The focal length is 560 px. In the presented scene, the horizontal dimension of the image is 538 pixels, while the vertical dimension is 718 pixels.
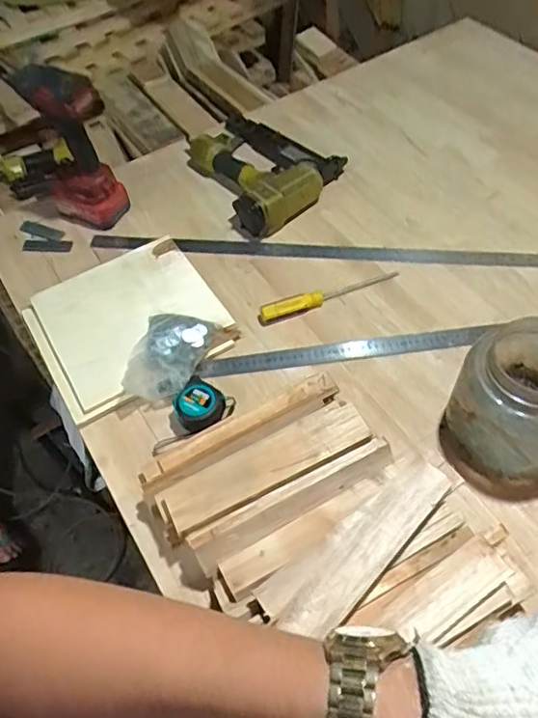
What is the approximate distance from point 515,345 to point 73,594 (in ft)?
1.891

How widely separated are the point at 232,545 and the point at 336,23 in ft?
4.515

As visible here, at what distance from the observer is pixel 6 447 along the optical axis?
1574mm

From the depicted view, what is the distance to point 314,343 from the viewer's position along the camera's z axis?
79.2cm

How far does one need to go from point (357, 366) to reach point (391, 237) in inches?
9.24

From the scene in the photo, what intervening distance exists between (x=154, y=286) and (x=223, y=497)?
14.23 inches

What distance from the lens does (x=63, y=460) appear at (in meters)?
1.517

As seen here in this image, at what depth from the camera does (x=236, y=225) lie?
894 mm

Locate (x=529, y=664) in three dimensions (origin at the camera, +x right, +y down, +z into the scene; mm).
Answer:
(104, 122, 224)

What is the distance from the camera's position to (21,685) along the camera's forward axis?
0.856ft

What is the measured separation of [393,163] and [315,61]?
545 mm

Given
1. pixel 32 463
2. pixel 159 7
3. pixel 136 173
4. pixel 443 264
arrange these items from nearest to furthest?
pixel 443 264, pixel 136 173, pixel 159 7, pixel 32 463

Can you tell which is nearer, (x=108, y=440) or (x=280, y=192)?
(x=108, y=440)

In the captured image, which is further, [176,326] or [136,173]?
[136,173]

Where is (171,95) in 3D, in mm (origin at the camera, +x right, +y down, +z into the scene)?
(-187, -503, 1070)

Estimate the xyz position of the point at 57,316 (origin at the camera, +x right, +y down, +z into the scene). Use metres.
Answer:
(-0.309, -0.063, 0.818)

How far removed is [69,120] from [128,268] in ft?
0.731

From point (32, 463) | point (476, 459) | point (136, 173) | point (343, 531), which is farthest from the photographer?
point (32, 463)

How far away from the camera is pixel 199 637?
0.265m

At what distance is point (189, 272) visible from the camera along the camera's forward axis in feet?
2.792

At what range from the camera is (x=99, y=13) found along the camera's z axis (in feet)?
3.603

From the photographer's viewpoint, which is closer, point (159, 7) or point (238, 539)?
point (238, 539)

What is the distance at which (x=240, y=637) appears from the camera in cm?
26.2
